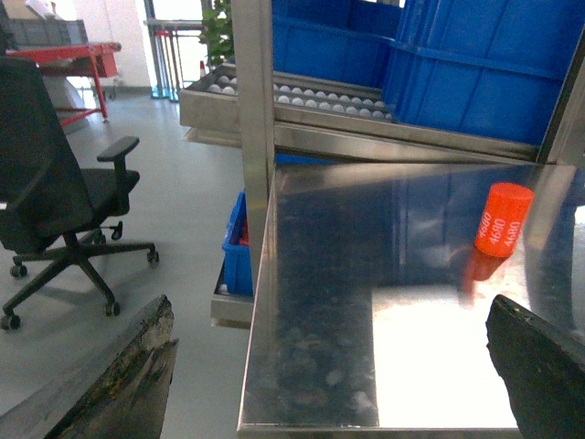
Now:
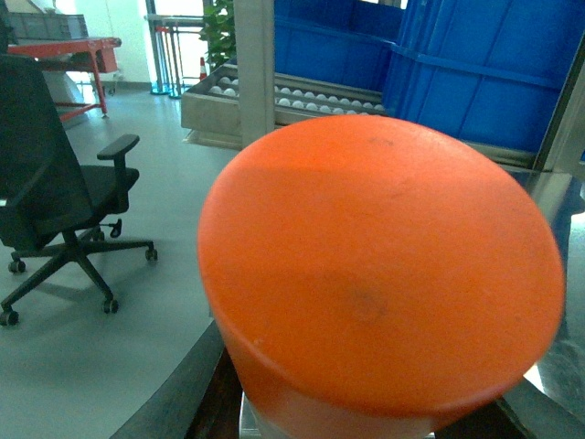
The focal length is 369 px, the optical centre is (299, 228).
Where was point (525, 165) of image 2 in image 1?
[528, 157]
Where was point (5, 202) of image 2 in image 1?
[5, 205]
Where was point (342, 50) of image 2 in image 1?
[341, 48]
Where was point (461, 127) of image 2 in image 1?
[462, 120]
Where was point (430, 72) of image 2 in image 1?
[431, 65]
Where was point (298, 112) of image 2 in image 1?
[298, 109]
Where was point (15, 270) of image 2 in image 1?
[16, 274]
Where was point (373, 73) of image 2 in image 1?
[372, 70]
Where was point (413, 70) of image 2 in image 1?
[413, 64]
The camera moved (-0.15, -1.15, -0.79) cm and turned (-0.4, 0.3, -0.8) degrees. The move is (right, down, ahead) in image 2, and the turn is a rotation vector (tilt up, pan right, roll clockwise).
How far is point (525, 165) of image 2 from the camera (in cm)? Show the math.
In image 1: (528, 157)
Lens distortion: small
With the camera's turn undone = (528, 157) rotated by (0.4, -0.3, 0.8) degrees = (527, 158)
Shift in y = 158 − 165 = -7 px, too small to triangulate
Depth by eye ≈ 79.6 cm
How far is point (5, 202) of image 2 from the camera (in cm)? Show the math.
In image 1: (5, 205)
Lens distortion: small
With the camera's turn undone = (5, 205) rotated by (0.4, -0.3, 0.8) degrees = (2, 198)
Shift in y = 198 − 202 = -4 px, too small to triangulate
Depth by eye ≈ 118.9 cm
